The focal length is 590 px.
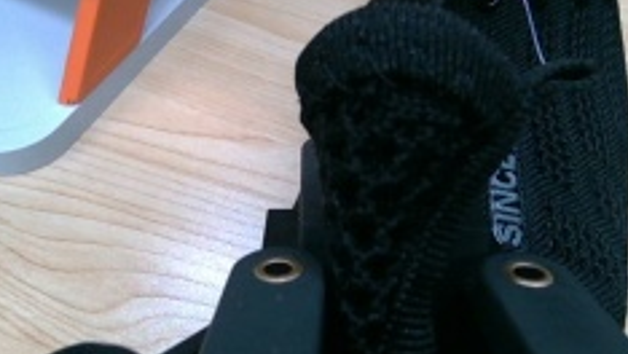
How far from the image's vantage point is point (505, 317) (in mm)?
67

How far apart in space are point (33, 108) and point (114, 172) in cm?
3.5

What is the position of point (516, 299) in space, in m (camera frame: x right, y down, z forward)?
(0.024, 0.015, 0.070)

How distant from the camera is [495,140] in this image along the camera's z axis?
79 mm

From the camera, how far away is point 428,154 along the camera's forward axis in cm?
7.8

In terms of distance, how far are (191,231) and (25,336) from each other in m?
0.055

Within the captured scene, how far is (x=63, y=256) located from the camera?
18.0 centimetres

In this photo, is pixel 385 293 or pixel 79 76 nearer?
pixel 385 293

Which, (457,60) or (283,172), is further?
(283,172)

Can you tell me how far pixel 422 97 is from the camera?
7.7cm

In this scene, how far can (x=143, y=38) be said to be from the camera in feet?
0.725

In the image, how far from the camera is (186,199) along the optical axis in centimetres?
19.6

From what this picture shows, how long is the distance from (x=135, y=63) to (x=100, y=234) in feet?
0.234

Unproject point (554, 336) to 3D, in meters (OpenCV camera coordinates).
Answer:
(0.026, 0.017, 0.063)

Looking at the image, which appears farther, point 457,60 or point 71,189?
point 71,189

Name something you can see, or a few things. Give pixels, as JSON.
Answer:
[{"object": "shoe", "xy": [559, 92]}]

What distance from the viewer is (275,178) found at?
20.4 cm
